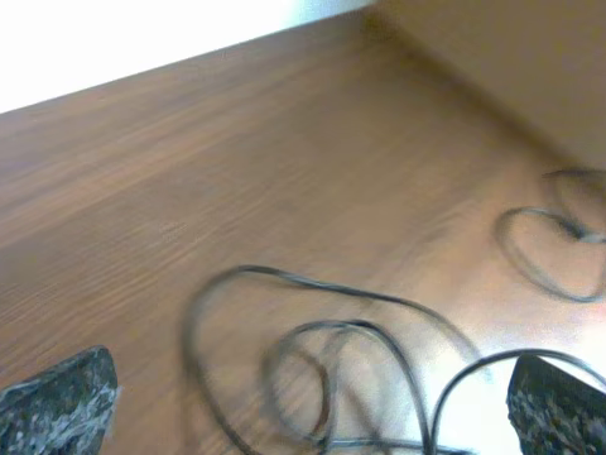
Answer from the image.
Given 100 cm, is point (599, 274) nearer the camera than that? -> yes
Are the camera and point (318, 32) separated by more than 40 cm? -> yes
What's the 3D distance point (599, 274) to point (516, 214)? -> 14.7 cm
